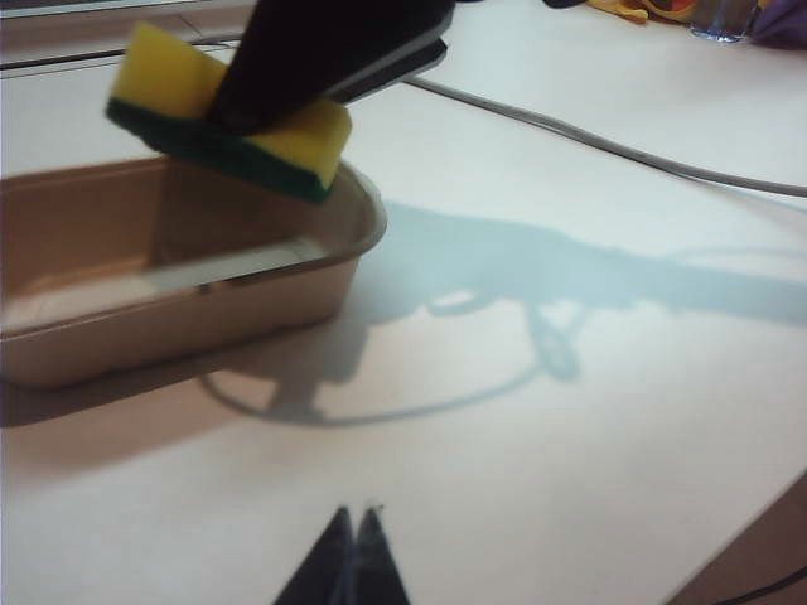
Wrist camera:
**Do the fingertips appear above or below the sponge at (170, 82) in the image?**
below

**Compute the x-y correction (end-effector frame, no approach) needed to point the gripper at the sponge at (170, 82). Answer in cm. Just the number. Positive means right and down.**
[-6, -5]

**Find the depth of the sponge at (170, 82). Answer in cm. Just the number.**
17

